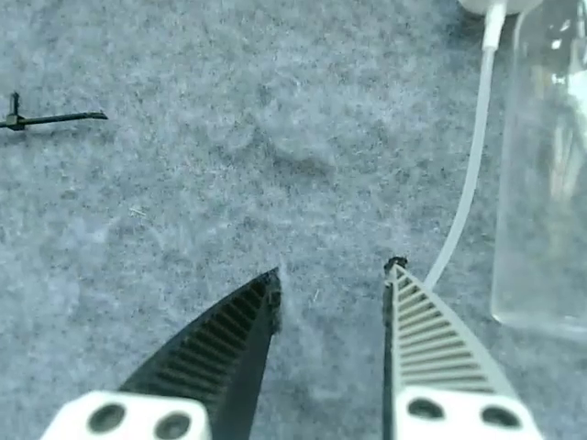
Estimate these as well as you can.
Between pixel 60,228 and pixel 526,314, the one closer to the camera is pixel 526,314.
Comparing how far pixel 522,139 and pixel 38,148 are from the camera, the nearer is pixel 522,139.
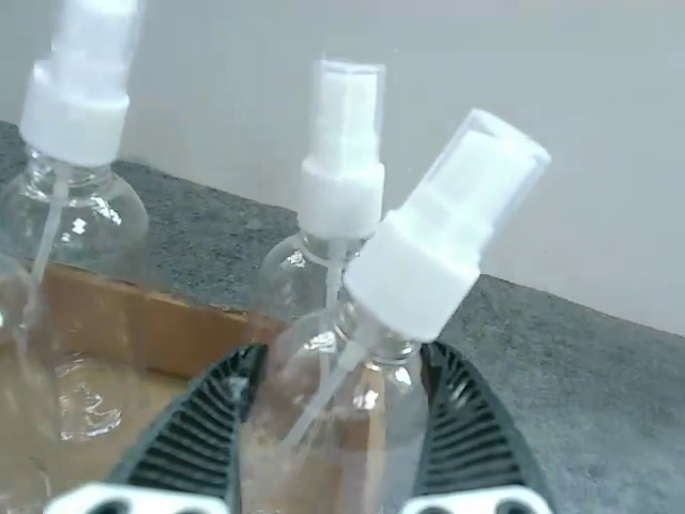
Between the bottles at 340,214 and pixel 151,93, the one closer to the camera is the bottles at 340,214.
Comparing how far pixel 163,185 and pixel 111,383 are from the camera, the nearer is pixel 111,383.
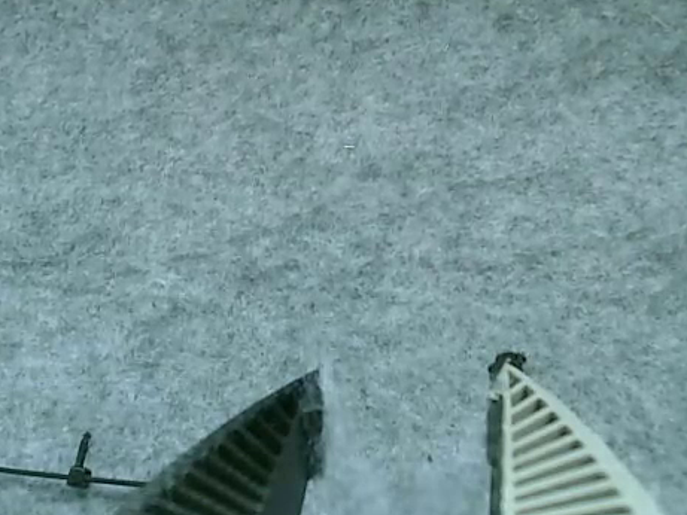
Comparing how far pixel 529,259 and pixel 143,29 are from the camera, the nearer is pixel 529,259.
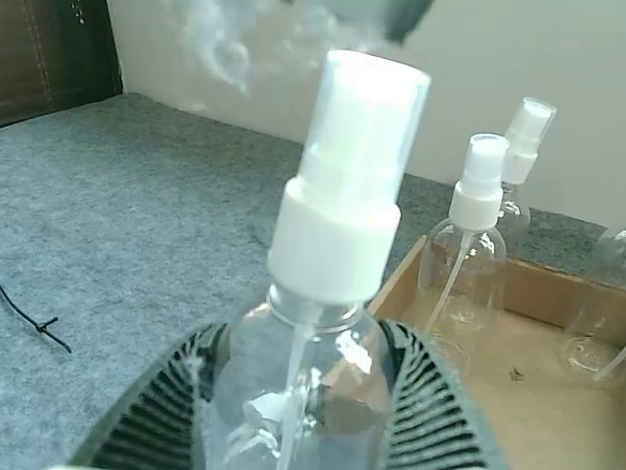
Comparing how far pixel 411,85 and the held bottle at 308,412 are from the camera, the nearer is pixel 411,85.
